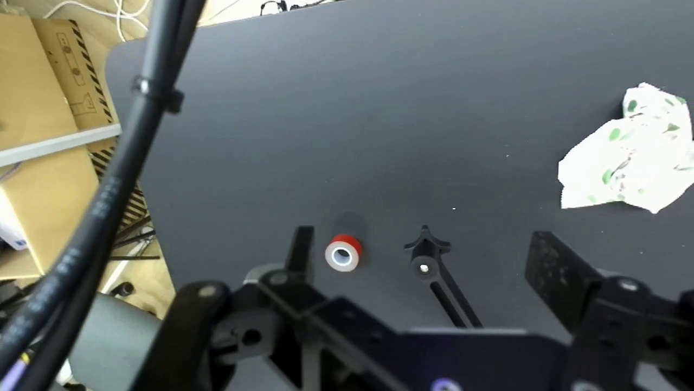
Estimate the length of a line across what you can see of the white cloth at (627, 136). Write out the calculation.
True size ≈ 12.9 cm
Edge pixels: (624, 201), (630, 89)
Apparent size = √((630 − 624)² + (201 − 89)²) = 112 px
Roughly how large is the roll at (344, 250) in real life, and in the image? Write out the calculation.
True size ≈ 5.8 cm
Edge pixels: (335, 269), (351, 236)
Apparent size = √((351 − 335)² + (269 − 236)²) = 37 px
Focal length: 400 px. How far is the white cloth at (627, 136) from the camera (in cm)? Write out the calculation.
Distance = focal length × true size / apparent size = 400 × 12.9 / 112 = 46.1 cm
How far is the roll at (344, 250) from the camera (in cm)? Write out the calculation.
Distance = focal length × true size / apparent size = 400 × 5.8 / 37 = 62.7 cm
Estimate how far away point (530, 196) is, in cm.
52.7
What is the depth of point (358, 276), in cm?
63.9
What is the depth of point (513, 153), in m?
0.513
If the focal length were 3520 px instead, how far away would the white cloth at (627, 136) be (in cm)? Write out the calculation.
Distance = focal length × true size / apparent size = 3520 × 12.9 / 112 = 405.4 cm
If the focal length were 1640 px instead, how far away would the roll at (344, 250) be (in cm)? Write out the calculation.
Distance = focal length × true size / apparent size = 1640 × 5.8 / 37 = 257.1 cm
